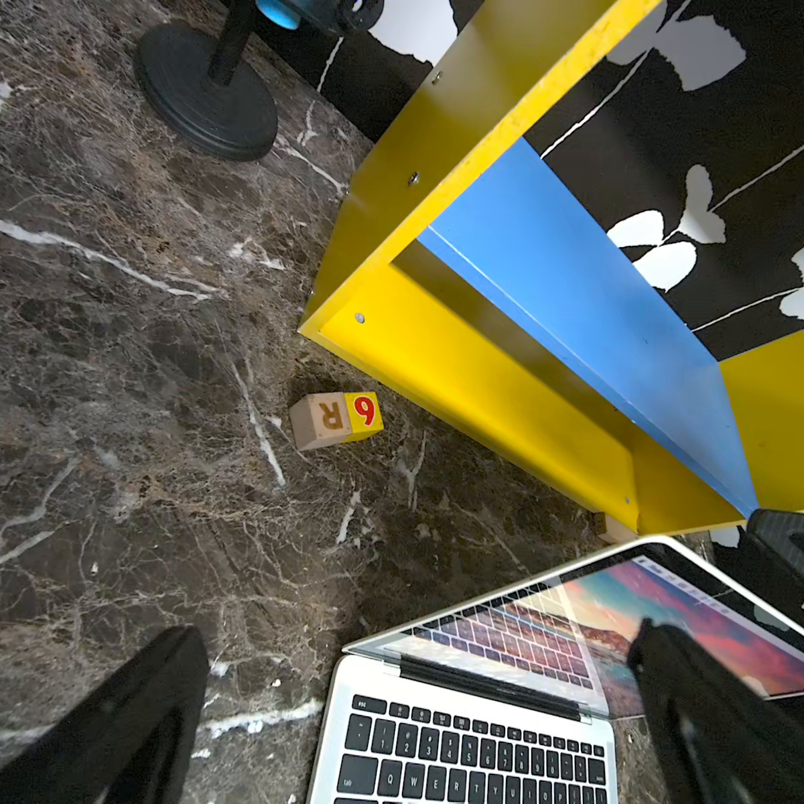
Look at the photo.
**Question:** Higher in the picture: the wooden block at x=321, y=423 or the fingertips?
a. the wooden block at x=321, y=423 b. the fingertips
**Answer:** a. the wooden block at x=321, y=423

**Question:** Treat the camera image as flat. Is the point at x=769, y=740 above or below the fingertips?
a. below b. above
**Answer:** a. below

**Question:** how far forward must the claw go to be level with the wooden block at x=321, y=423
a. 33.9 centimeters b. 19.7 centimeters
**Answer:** b. 19.7 centimeters

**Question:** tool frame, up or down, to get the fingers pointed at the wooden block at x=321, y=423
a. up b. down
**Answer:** b. down

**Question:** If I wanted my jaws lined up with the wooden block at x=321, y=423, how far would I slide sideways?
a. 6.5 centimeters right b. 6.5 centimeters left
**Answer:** b. 6.5 centimeters left

